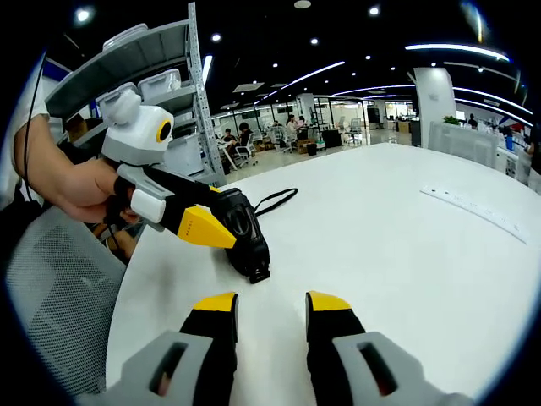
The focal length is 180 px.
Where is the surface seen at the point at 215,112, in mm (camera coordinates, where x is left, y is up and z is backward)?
(1963, 3268, -5136)

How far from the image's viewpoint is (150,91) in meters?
0.759

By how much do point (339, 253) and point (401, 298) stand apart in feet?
0.305

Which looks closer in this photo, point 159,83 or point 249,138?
point 159,83

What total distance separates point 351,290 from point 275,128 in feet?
18.018

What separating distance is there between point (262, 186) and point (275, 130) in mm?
5145

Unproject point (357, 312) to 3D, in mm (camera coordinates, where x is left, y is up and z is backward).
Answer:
(-71, -88, -122)

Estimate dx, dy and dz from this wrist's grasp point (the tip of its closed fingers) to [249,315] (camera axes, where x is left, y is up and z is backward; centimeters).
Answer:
(2.6, -3.6, -1.8)

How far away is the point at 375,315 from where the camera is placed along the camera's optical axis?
11.3 centimetres

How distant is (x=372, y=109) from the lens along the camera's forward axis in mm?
4982

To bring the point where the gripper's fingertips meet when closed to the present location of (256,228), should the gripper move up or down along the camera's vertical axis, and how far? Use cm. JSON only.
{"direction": "up", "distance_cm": 4.1}

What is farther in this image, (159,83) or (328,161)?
(159,83)

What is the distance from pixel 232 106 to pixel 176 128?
13.864 ft

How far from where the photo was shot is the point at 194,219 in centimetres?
13.3

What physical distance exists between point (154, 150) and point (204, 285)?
0.164 m

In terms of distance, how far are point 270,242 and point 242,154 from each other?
4134 millimetres

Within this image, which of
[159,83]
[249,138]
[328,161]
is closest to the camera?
[328,161]

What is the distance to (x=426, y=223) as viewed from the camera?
192 millimetres

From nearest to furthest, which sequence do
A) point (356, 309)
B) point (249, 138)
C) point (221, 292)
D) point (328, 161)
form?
1. point (356, 309)
2. point (221, 292)
3. point (328, 161)
4. point (249, 138)

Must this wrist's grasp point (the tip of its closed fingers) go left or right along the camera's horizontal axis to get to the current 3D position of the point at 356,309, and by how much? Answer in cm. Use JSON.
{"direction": "right", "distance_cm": 6.8}

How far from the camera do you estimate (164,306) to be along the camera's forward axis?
0.515 feet

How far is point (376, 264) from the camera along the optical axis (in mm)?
163

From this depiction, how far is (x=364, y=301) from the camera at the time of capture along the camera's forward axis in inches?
5.10

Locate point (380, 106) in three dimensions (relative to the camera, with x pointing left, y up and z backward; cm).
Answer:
(-407.6, 392.6, -505.2)

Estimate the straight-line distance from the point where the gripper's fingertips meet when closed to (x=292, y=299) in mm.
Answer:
38

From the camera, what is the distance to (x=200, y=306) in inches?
3.21

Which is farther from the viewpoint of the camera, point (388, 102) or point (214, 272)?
point (388, 102)
